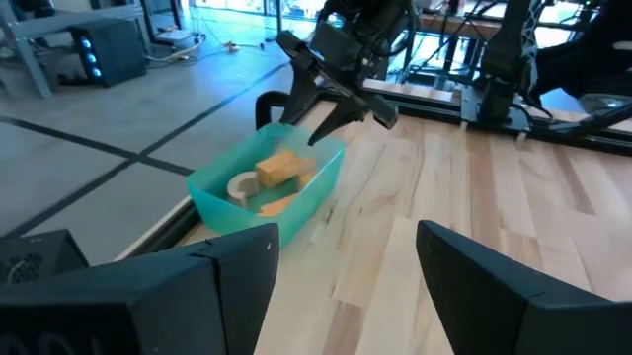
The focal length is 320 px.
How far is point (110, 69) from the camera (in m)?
2.810
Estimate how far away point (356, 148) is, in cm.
56.3
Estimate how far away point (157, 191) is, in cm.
173.3
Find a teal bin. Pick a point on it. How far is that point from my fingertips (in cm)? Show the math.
Where the fingertips would meet: pixel (348, 236), depth ≈ 11.0 cm
Teal bin: pixel (227, 218), depth ≈ 34.4 cm
Forward = object depth - fingertip depth = 34.4 - 11.0 = 23.4 cm
Right of the fingertips ≈ -10.9 cm
Down from the fingertips ≈ 2.1 cm
Straight-line distance = √(forward² + right² + down²) = √(23.4² + (-10.9)² + 2.1²) = 25.9 cm
